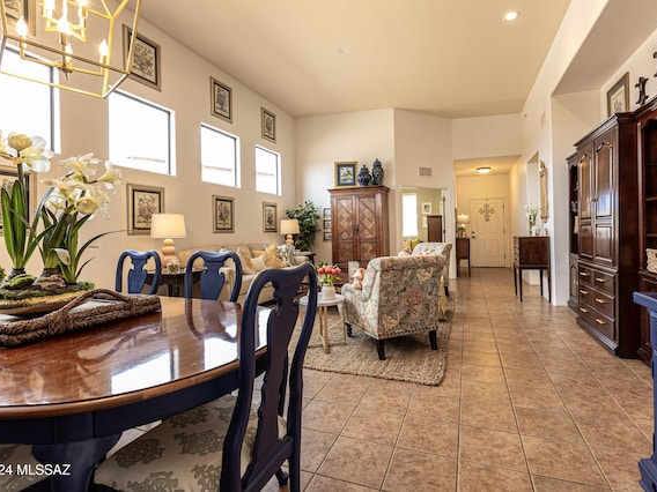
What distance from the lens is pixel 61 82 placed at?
3.41 m

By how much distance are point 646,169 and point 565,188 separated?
205 cm

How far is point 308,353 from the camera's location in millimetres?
3210

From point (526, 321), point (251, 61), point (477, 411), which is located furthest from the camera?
point (251, 61)

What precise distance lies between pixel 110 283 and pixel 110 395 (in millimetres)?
3651

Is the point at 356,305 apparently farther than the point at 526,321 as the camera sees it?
No

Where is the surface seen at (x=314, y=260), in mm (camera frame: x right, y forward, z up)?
(-308, 7661, -317)

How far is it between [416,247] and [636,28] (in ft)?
12.2

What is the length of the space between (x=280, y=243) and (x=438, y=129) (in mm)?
4354

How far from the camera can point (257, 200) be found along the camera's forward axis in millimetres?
6562

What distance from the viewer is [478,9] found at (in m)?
3.97

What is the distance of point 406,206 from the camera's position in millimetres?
10070

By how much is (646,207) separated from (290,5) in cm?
404

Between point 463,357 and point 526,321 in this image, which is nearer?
point 463,357

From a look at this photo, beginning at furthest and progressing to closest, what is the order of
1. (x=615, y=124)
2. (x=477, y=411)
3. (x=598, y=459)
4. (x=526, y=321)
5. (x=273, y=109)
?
(x=273, y=109) > (x=526, y=321) > (x=615, y=124) > (x=477, y=411) > (x=598, y=459)

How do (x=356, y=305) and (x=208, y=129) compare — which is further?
(x=208, y=129)

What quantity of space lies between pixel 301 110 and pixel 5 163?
5472mm

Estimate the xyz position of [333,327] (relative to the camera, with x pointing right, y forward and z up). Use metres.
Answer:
(0.06, 4.06, -0.95)

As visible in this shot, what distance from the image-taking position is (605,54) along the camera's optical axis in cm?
365

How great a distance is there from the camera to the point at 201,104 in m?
5.23

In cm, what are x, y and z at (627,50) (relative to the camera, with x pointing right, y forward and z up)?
(315, 356, 207)

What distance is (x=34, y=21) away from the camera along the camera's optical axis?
1.65 metres

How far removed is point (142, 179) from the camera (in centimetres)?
428
